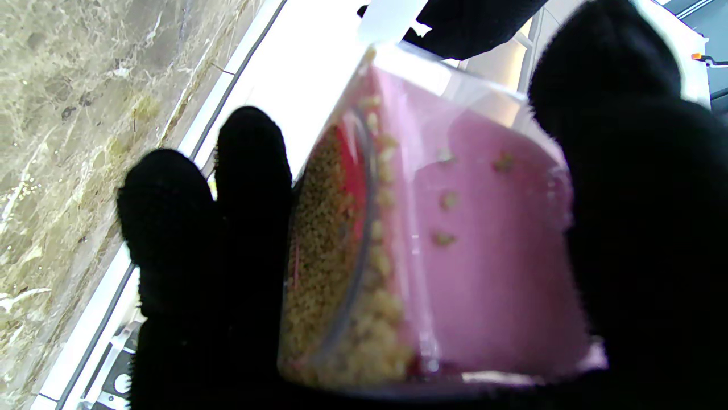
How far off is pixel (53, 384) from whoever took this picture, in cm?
36.1
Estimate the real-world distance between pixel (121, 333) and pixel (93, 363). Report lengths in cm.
4.2
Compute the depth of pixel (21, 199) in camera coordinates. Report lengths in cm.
21.5
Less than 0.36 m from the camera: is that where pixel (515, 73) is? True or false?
False
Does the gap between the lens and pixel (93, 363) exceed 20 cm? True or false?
True
